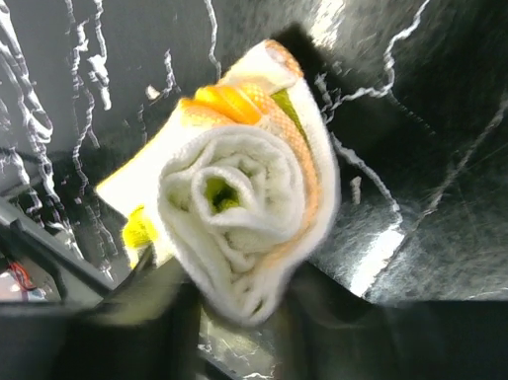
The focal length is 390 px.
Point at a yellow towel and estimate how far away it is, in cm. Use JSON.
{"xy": [239, 211], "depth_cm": 9.9}
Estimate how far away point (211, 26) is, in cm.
12.7
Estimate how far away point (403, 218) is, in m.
0.13
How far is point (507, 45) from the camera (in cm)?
8.6
